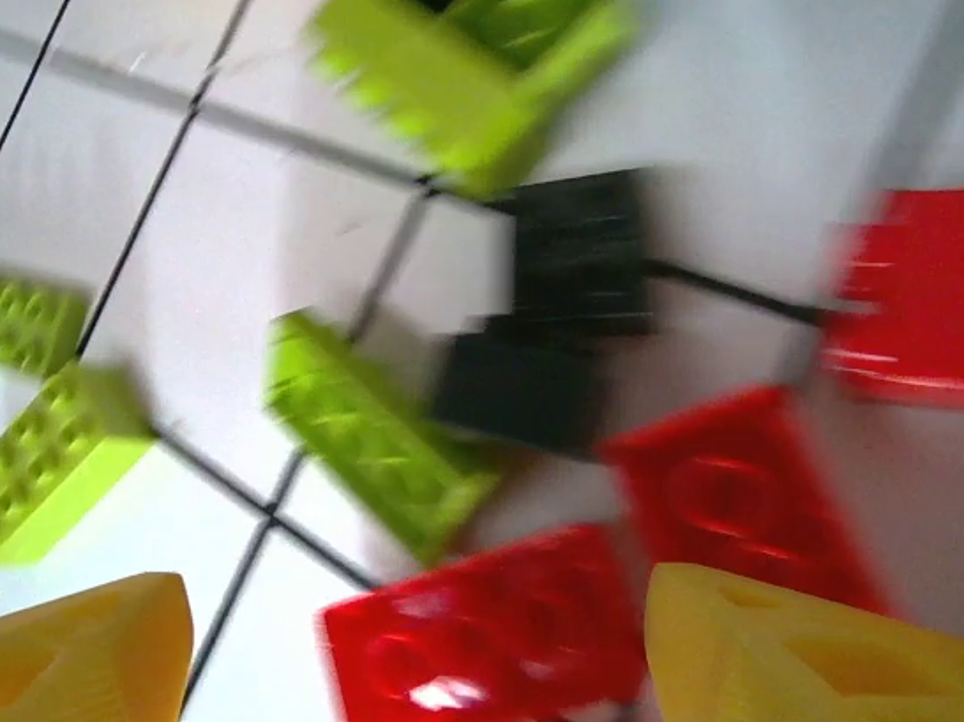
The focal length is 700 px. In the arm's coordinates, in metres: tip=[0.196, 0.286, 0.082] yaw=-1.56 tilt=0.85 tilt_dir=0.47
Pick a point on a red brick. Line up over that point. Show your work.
Red brick: pixel (489, 650)
Where the gripper would land: (532, 583)
Error right in the image ~ -0.010 m
Error up in the image ~ -0.013 m
Image right, in the arm's axes = (cos(yaw), sin(yaw)) = (cos(-1.56), sin(-1.56)) = (0.011, -1.000)
Image up, in the arm's axes = (-sin(yaw), cos(yaw)) = (1.000, 0.011)
Move = error right * image right + error up * image up = -0.010 * (0.011, -1.000) + (-0.013) * (1.000, 0.011) = (-0.013, 0.010) m
New position = tip + move = (0.196, 0.286) + (-0.013, 0.010) = (0.183, 0.296) m
Distance to move = sqrt((-0.013)**2 + 0.010**2) = 0.016 m
Lined up to begin with (within 0.02 m)? 0.016 < 0.02, so yes
